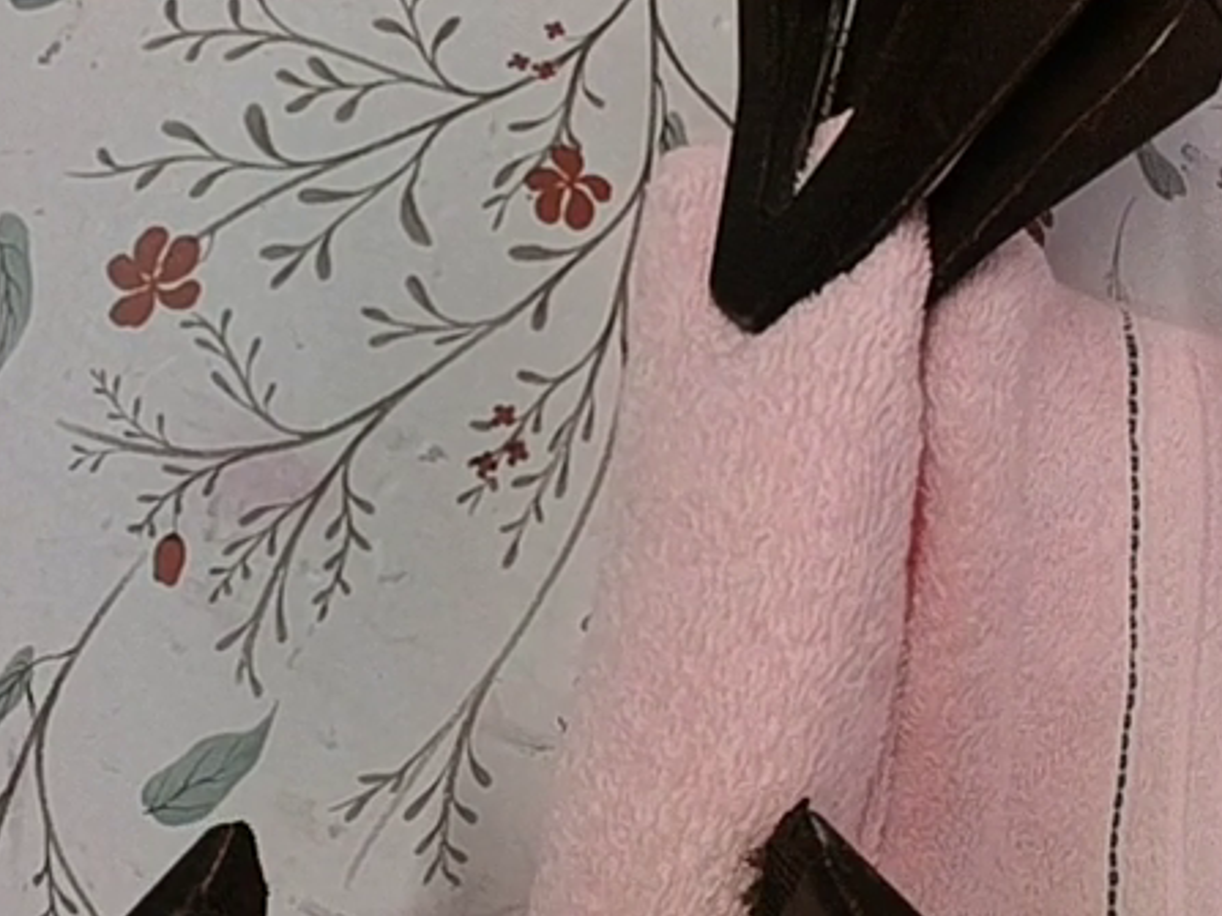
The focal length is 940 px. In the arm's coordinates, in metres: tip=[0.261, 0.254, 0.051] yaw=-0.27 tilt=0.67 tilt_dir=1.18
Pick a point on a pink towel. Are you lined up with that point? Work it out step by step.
Pink towel: pixel (1040, 643)
Where the gripper would land, going straight down: (485, 790)
Offset right in the image ≈ 0.092 m
Offset up in the image ≈ 0.017 m
Image right, in the arm's axes = (cos(yaw), sin(yaw)) = (cos(-0.27), sin(-0.27)) = (0.964, -0.267)
Image up, in the arm's axes = (-sin(yaw), cos(yaw)) = (0.267, 0.964)
Move = offset right · image right + offset up · image up = 0.092 · (0.964, -0.267) + 0.017 · (0.267, 0.964) = (0.093, -0.008) m
Goal = tip + move = (0.261, 0.254) + (0.093, -0.008) = (0.354, 0.246) m
Length of the move = √(0.093² + (-0.008)²) = 0.093 m
Lined up (within 0.02 m)? 0.093 ≥ 0.02, so no
